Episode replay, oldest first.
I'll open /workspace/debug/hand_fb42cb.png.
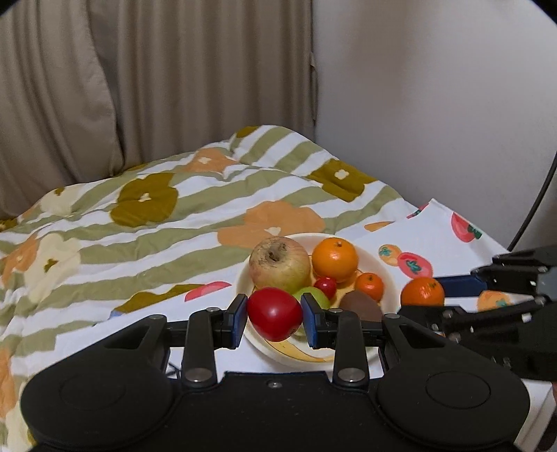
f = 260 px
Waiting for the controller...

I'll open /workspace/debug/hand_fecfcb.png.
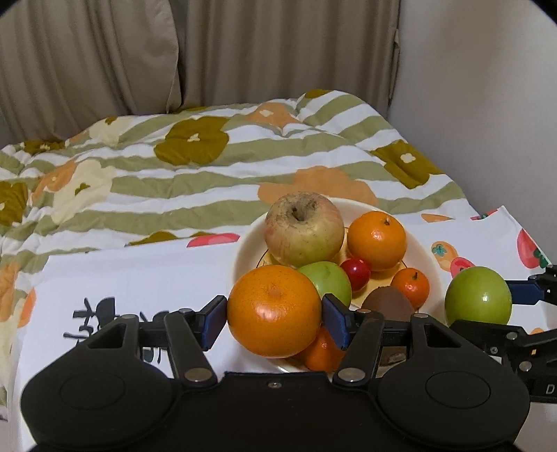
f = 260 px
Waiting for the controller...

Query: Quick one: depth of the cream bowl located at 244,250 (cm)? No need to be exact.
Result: I'd say 23 cm.
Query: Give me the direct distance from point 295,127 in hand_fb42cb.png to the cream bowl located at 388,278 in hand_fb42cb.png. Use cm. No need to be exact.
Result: I'd say 130 cm.
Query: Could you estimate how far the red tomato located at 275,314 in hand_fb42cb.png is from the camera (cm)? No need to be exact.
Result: Approximately 13 cm.
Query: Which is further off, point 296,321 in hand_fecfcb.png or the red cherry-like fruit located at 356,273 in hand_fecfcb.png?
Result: The red cherry-like fruit located at 356,273 in hand_fecfcb.png is further away.
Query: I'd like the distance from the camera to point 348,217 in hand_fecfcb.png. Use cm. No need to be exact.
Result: Around 28 cm.
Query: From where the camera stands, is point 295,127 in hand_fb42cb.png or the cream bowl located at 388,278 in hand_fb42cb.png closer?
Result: That would be the cream bowl located at 388,278 in hand_fb42cb.png.
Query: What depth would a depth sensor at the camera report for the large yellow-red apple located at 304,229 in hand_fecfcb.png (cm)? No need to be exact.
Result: Estimated at 21 cm.
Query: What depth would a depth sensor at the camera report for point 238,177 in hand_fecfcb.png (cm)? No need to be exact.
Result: The depth is 67 cm.
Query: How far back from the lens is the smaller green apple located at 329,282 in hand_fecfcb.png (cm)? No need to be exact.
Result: Roughly 19 cm from the viewpoint.
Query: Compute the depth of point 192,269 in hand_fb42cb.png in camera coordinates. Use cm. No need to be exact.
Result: It's roughly 61 cm from the lens.
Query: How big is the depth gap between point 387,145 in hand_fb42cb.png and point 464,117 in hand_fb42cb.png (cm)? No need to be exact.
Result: Roughly 37 cm.
